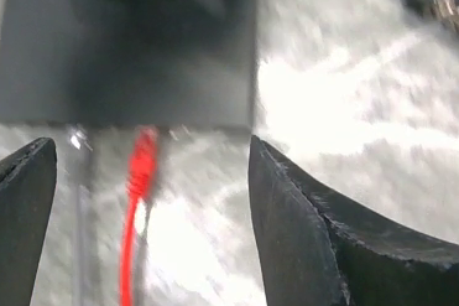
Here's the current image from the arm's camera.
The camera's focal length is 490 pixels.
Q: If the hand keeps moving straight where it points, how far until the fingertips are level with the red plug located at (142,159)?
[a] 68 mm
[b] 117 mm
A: [a] 68 mm
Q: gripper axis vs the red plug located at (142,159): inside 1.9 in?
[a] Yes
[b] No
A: [b] No
